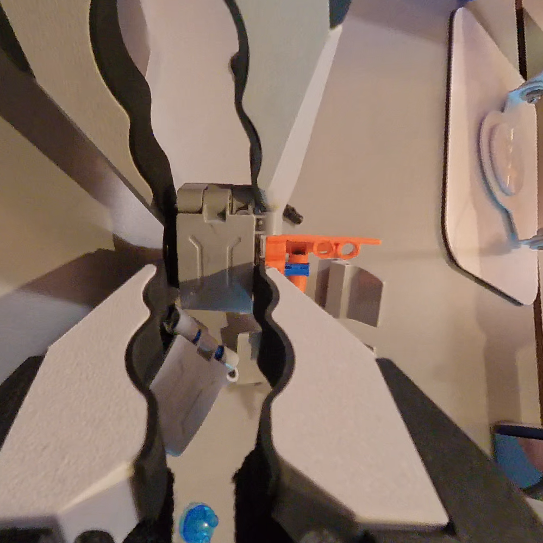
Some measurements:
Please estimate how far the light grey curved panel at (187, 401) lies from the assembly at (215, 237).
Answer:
approximately 2.2 inches
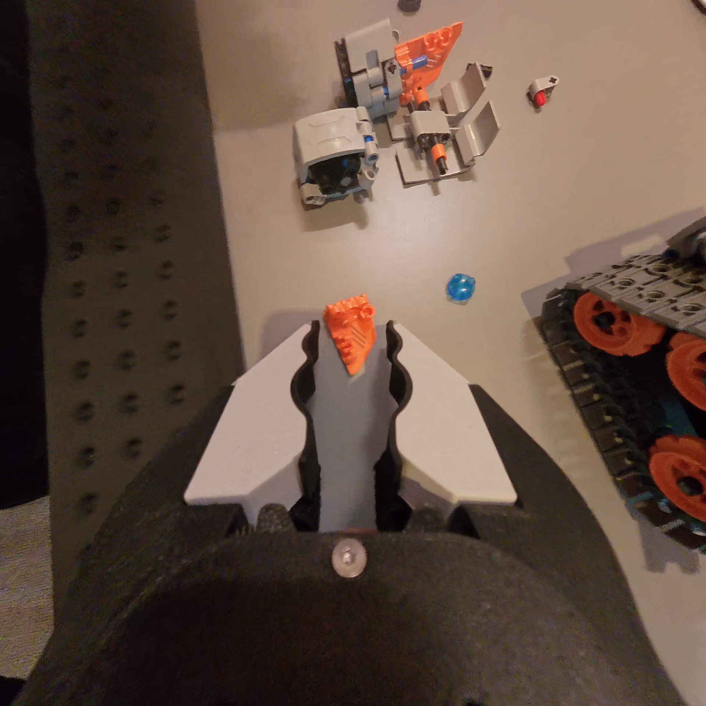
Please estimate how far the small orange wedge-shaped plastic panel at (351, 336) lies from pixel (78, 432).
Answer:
approximately 5.5 inches
